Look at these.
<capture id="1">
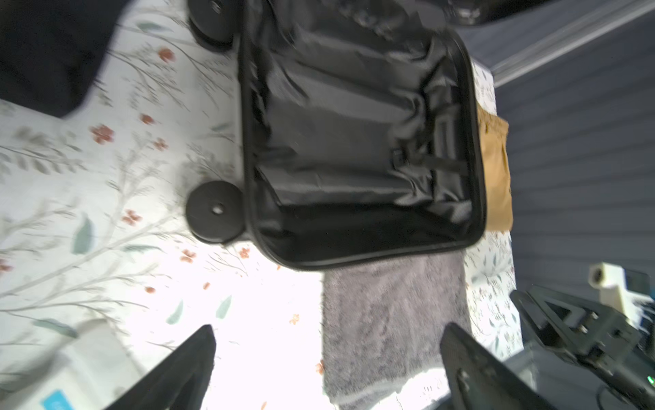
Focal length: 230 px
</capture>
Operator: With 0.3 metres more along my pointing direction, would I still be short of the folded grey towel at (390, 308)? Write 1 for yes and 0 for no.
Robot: 0
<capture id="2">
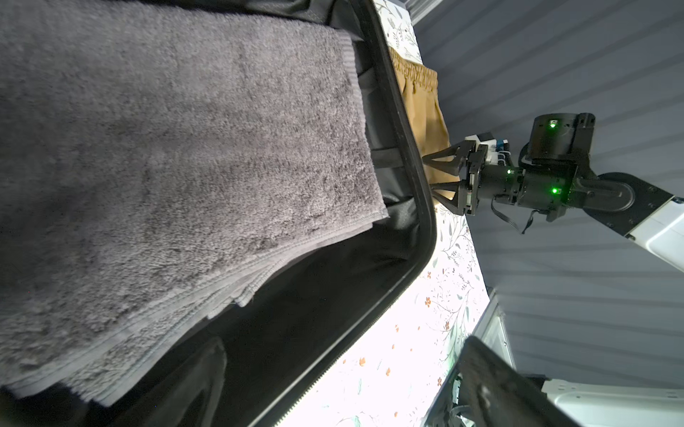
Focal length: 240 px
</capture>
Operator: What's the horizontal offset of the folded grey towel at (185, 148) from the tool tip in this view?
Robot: Left by 0.110 metres
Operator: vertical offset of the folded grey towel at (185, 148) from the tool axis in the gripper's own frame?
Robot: Up by 0.050 metres
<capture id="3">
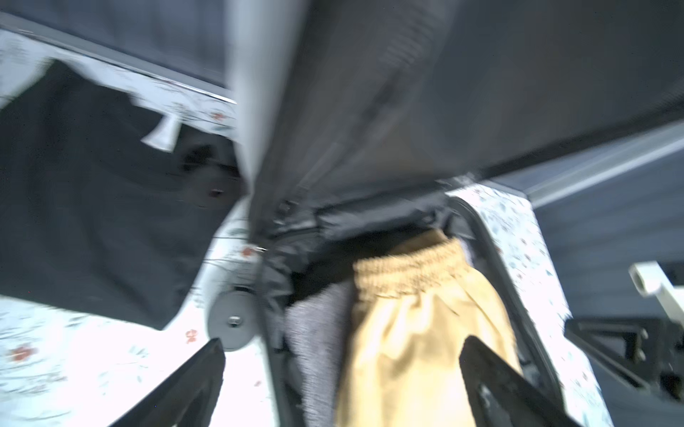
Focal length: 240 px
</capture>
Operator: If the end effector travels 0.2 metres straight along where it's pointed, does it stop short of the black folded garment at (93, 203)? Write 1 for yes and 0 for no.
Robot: 0
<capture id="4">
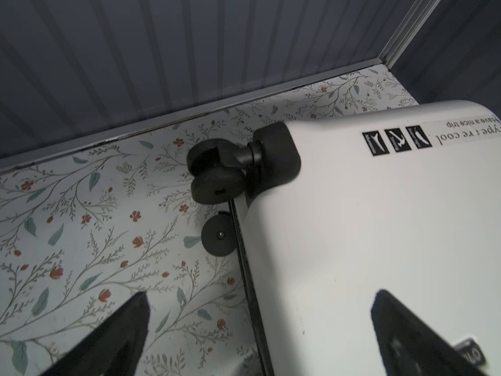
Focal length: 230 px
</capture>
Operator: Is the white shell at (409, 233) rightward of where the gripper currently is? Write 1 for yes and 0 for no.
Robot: 1
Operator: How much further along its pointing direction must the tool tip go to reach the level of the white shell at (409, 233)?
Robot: Approx. 0.088 metres
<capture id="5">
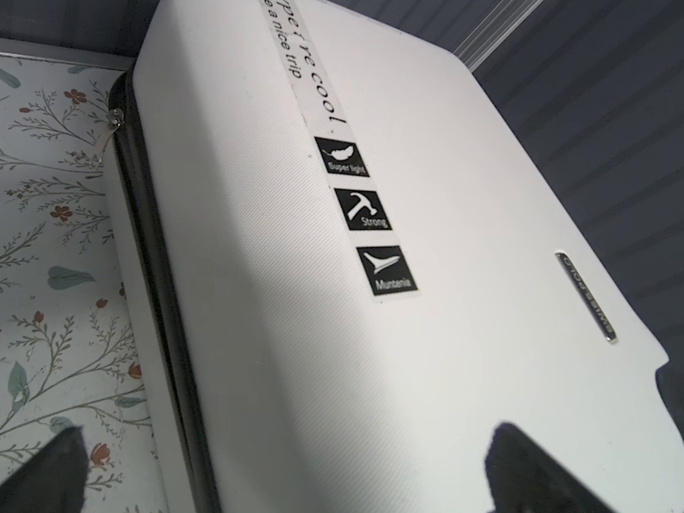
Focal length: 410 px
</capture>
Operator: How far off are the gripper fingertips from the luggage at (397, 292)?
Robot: Approx. 0.089 metres
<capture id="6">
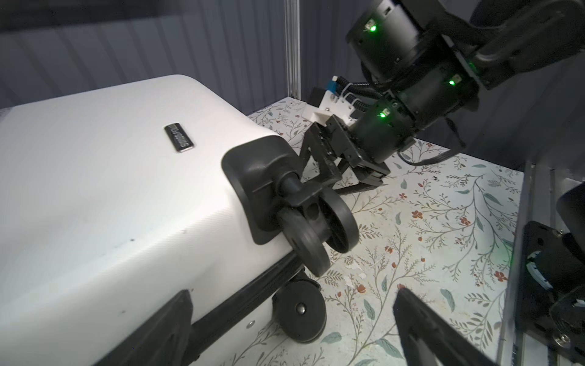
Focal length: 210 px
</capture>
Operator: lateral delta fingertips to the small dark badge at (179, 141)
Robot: Left by 0.099 metres
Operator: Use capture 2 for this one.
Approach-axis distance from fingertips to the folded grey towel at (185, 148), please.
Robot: Approx. 0.113 metres
